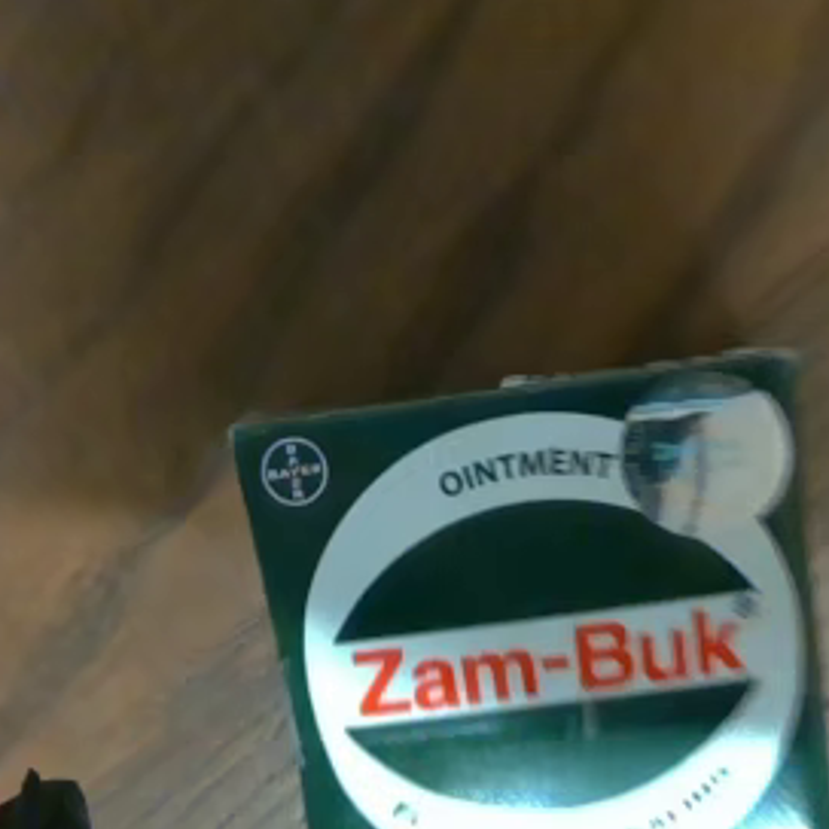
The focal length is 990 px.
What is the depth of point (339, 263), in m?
0.131
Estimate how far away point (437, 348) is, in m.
0.132
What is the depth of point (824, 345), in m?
0.130
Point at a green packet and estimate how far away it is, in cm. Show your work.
Location: (531, 537)
Edge pixels: (289, 676), (809, 612)
Apparent span = √((809 − 289)² + (676 − 612)²) = 524 px
True span ≈ 5.9 cm
Distance from the camera = focal length × true span ÷ apparent span = 990 × 5.9 ÷ 524 = 11.1 cm
